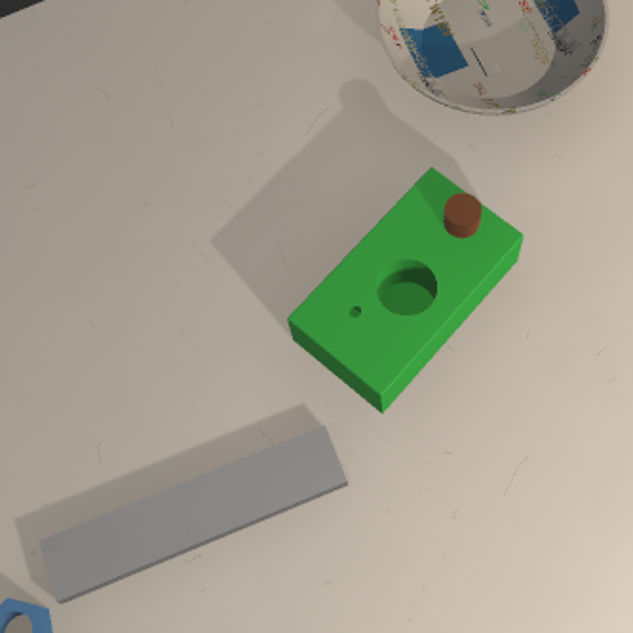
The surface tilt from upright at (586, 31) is 43 deg.
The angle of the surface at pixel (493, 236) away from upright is 90 deg.
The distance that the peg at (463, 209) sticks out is 13mm.
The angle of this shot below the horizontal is 69 deg.
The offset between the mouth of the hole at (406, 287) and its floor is 29mm.
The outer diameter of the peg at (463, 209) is 18mm.
